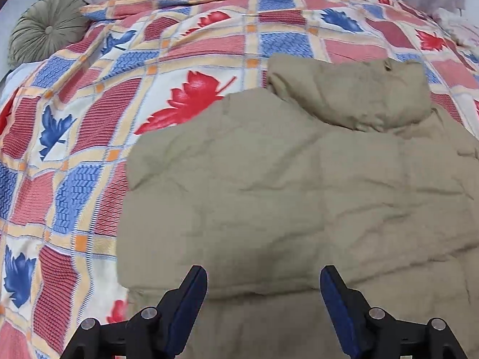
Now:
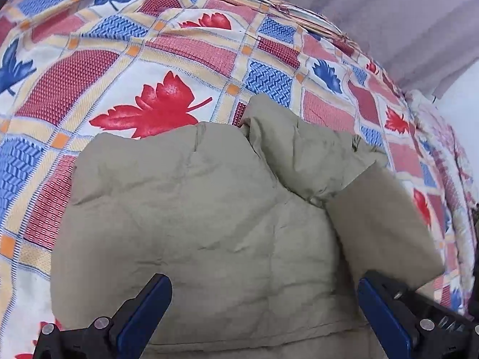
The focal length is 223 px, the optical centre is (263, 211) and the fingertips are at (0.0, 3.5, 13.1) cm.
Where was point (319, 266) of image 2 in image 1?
[380, 187]
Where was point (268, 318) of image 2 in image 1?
[328, 250]
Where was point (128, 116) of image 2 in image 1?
[166, 117]
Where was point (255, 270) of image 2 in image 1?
[304, 201]
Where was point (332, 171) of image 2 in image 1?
[369, 94]
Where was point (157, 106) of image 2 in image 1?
[189, 101]
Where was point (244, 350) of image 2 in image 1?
[306, 291]
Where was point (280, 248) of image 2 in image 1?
[330, 176]
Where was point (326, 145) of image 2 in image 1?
[353, 73]
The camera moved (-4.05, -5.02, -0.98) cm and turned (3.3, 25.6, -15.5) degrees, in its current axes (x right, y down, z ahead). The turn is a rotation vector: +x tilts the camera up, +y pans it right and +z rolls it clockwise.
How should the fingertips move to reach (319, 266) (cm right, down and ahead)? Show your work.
Match in image 1: (380, 187)
Lens distortion: too large to triangulate
Depth by eye ≈ 22.9 cm
Right of the camera ≈ 6.1 cm
Down from the camera ≈ 5.8 cm
Offset = (right, down, depth) - fingertips = (6.1, 5.8, 22.9) - (0.0, 3.5, 13.1) = (6.1, 2.3, 9.8) cm
If I closed now, would that point be between the fingertips? no
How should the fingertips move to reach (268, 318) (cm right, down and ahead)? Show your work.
Match in image 1: (328, 250)
Lens distortion: small
Without the rotation = (328, 250) rotated by (-3.3, -25.6, 15.5) degrees = (213, 265)
Disparity in x = 213 - 268 = -55 px
Pixels from centre = 213 - 263 = -50 px
Depth = (focal length × move right - pixels from centre × move ahead) / disparity = (223 × (-4.05) - (-50) × (-0.98)) / (-55) = (-903.15 - 49) / (-55) = -952.15 / (-55) = 17.3 cm
Right of the camera ≈ 0.5 cm
Down from the camera ≈ 9.0 cm
Offset = (right, down, depth) - fingertips = (0.5, 9.0, 17.3) - (0.0, 3.5, 13.1) = (0.5, 5.5, 4.2) cm
If I closed now, would that point be between the fingertips? no
